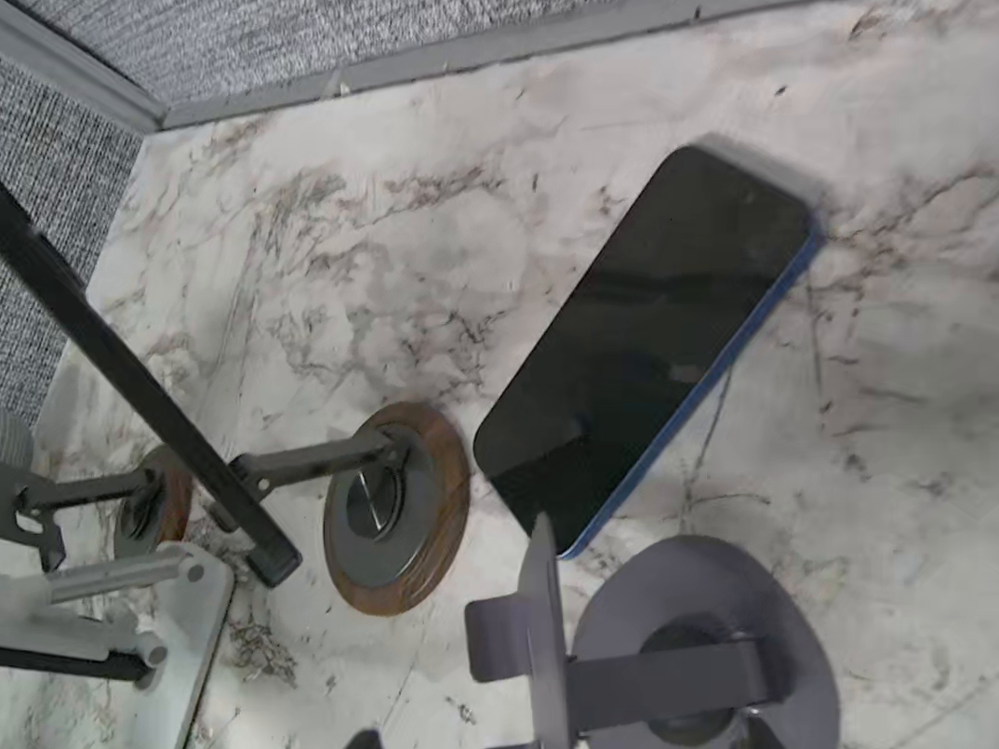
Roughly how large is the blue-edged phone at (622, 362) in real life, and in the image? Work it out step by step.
True size ≈ 14.6 cm
Endpoints: (512, 510), (760, 179)
Size in the image = sqrt((760 - 512)^2 + (510 - 179)^2) = 414 px
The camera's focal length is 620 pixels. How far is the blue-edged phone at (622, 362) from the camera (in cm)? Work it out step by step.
Depth = focal length * true size / size in the image = 620 * 14.6 / 414 = 21.9 cm
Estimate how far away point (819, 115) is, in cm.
22.1
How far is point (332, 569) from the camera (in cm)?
30.4
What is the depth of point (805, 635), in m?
0.181
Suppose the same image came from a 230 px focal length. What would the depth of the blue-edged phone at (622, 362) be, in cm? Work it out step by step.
Depth = focal length * true size / size in the image = 230 * 14.6 / 414 = 8.1 cm
